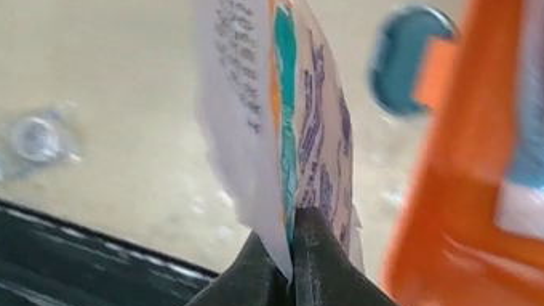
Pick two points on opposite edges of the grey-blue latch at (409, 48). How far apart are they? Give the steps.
True size ≈ 4.7 cm
Edges: (387, 111), (425, 7)
Apparent size = √((425 − 387)² + (111 − 7)²) = 111 px
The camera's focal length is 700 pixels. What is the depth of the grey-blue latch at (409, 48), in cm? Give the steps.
Depth = focal length × true size / apparent size = 700 × 4.7 / 111 = 29.6 cm
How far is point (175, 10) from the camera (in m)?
0.45
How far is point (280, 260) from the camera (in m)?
0.11
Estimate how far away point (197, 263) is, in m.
0.48
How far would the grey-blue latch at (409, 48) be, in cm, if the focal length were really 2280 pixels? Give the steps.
Depth = focal length × true size / apparent size = 2280 × 4.7 / 111 = 96.5 cm
